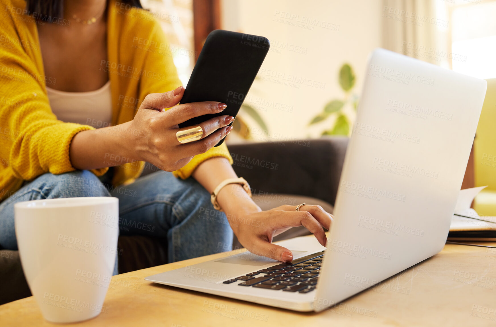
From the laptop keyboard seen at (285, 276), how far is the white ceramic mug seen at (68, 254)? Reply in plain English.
I get 231 millimetres.
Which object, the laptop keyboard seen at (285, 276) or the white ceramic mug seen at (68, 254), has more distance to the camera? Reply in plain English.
The laptop keyboard lies farther out.
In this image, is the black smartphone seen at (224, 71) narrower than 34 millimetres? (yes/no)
no
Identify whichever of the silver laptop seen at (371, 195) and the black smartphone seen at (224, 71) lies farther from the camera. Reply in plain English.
The farther one is the black smartphone.
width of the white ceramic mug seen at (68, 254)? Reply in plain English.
roughly 93 millimetres
